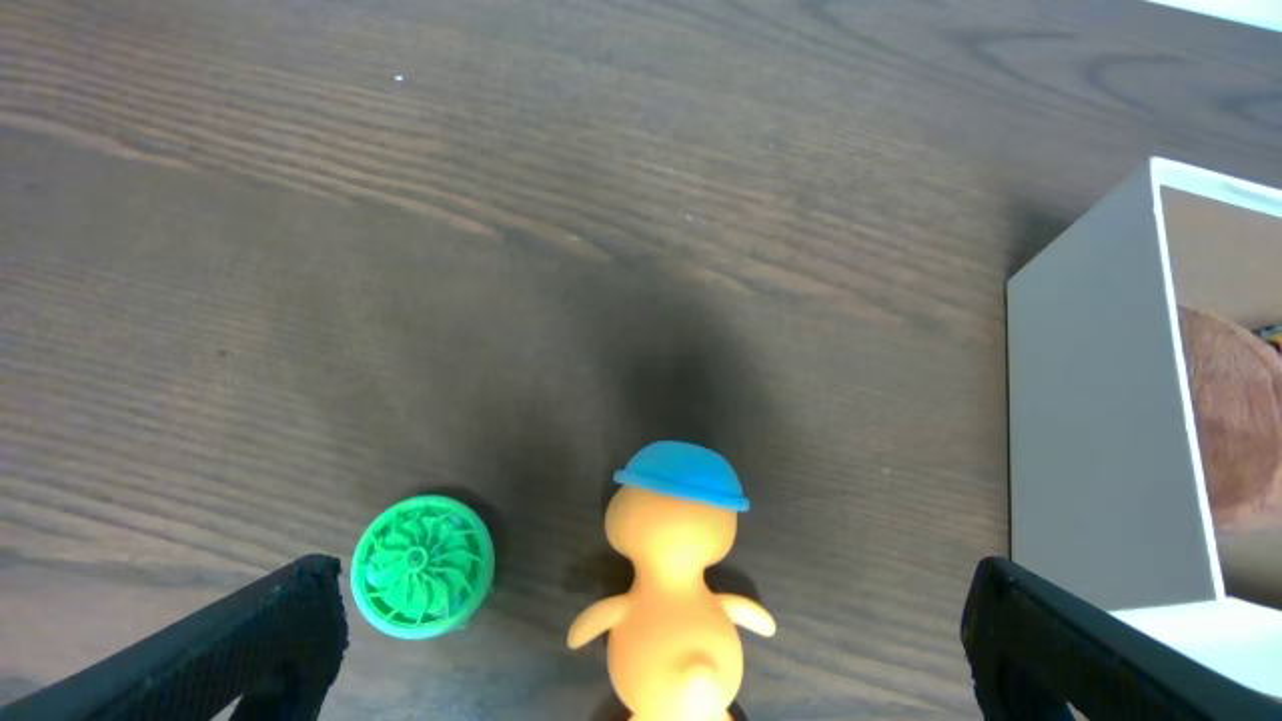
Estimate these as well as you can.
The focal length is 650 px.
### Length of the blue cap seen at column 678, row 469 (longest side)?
That's around 4.2 cm.

